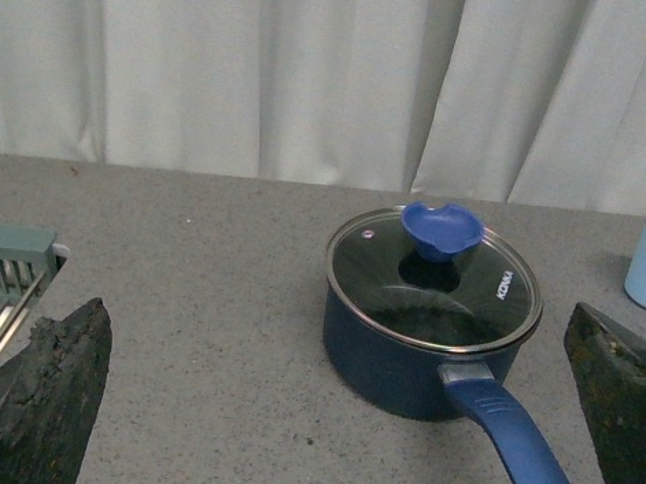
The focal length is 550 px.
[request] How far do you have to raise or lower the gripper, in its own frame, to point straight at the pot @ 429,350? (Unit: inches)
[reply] 7.7 inches down.
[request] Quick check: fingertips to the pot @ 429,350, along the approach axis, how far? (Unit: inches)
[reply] 7.8 inches.
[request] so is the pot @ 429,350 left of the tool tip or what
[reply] No.
